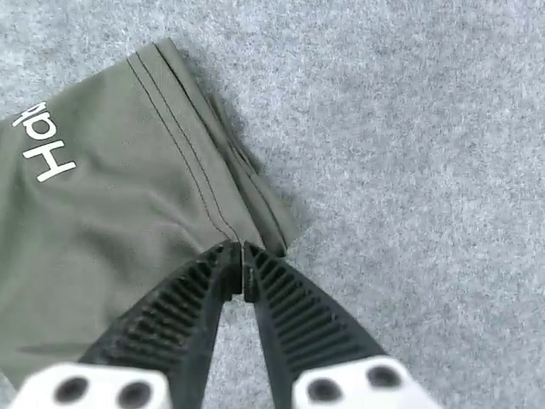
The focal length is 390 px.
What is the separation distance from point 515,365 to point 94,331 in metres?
0.263

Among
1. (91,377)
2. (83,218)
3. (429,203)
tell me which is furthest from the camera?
(429,203)

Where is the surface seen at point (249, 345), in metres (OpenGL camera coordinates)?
(-0.011, -0.090, -0.238)

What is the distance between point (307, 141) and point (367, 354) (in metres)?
0.168

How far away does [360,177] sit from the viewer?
242mm

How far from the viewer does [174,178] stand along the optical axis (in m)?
0.202

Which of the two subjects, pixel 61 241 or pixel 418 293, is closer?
pixel 61 241

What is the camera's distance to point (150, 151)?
0.662 feet

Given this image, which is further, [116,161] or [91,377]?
[116,161]

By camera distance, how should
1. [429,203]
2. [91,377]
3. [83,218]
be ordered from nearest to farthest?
[91,377]
[83,218]
[429,203]

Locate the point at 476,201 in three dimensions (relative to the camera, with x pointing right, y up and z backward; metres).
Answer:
(0.136, -0.001, -0.252)

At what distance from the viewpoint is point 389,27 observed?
0.785ft

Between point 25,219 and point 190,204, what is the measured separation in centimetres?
8.3

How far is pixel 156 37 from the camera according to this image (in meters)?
0.227

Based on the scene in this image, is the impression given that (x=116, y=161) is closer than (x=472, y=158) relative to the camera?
Yes

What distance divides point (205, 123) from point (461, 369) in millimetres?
225

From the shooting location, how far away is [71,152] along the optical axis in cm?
19.8

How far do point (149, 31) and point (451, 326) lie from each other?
10.33 inches

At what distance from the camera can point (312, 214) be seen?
0.240 metres

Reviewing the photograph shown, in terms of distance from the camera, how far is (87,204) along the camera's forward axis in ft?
0.651

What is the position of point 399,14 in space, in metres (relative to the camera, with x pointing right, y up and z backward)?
(0.082, 0.114, -0.240)

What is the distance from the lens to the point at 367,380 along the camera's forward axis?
76 mm

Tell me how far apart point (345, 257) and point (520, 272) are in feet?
0.395
